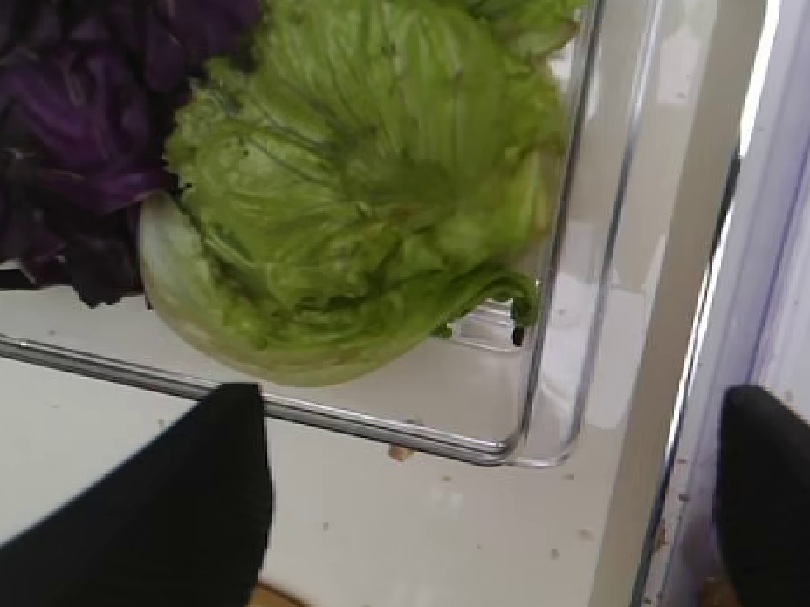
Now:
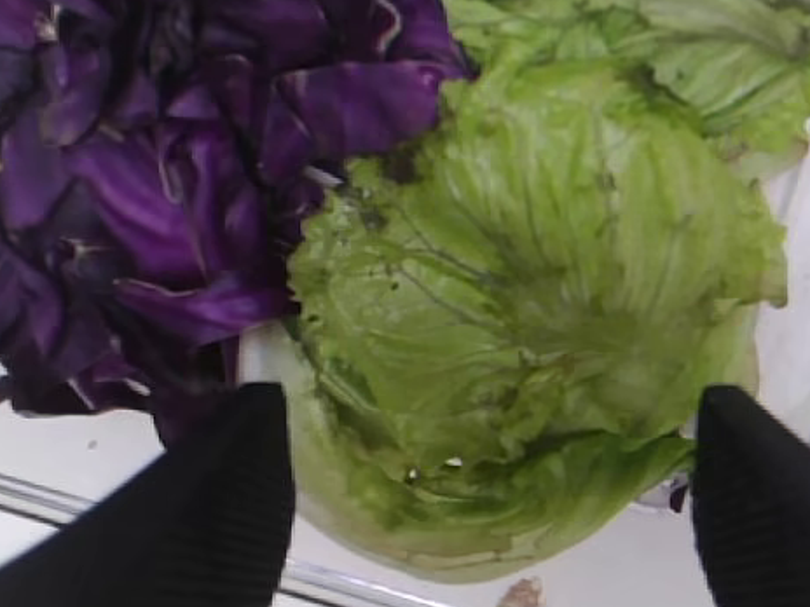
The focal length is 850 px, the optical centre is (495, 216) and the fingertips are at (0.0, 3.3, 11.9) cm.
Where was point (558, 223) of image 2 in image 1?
[358, 86]
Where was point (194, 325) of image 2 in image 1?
[99, 198]
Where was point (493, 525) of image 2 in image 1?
[340, 341]
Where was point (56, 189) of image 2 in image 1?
out of view
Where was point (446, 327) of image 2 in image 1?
[291, 184]
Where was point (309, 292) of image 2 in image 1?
[180, 162]
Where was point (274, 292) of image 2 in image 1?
[156, 166]
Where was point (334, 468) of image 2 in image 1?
[216, 307]
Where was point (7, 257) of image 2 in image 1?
out of view
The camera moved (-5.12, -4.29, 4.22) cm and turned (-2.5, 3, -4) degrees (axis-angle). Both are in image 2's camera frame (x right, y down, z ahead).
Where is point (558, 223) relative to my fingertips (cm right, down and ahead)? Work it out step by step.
Same point in image 1: (358, 86)
Lens distortion: small
With the camera's turn undone = (358, 86) rotated by (2.5, -3, 4) degrees = (322, 35)
Shift in x = 322 - 558 = -236 px
Pixels from centre = 322 - 495 = -173 px
Depth = (focal length · move right - pixels from centre · move ahead) / shift = (850 · (-5.12) - (-173) · 4.22) / (-236) = (-4352 - (-730.06)) / (-236) = -3621.94 / (-236) = 15.3 cm
Right of the camera = (x - centre x) · depth / focal length = (558 - 495) · 15.3 / 850 = 1.1 cm
Down from the camera = (y - centre y) · depth / focal length = (223 - 216) · 15.3 / 850 = 0.1 cm
Offset = (right, down, depth) - fingertips = (1.1, 0.1, 15.3) - (0.0, 3.3, 11.9) = (1.1, -3.2, 3.4) cm
Between the fingers? no
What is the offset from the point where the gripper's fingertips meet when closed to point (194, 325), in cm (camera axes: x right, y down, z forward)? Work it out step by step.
Same point in image 1: (99, 198)
Lens distortion: small
With the camera's turn undone = (99, 198) rotated by (2.5, -3, 4) degrees = (46, 130)
Shift in y = 130 - 325 = -195 px
Pixels from centre = 130 - 216 = -86 px
Depth = (focal length · move down - pixels from centre · move ahead) / shift = (850 · (-4.29) - (-86) · 4.22) / (-195) = (-3646.5 - (-362.92)) / (-195) = -3283.58 / (-195) = 16.8 cm
Right of the camera = (x - centre x) · depth / focal length = (194 - 495) · 16.8 / 850 = -5.9 cm
Down from the camera = (y - centre y) · depth / focal length = (325 - 216) · 16.8 / 850 = 2.2 cm
Offset = (right, down, depth) - fingertips = (-5.9, 2.2, 16.8) - (0.0, 3.3, 11.9) = (-5.9, -1.1, 4.9) cm
Between the fingers? no
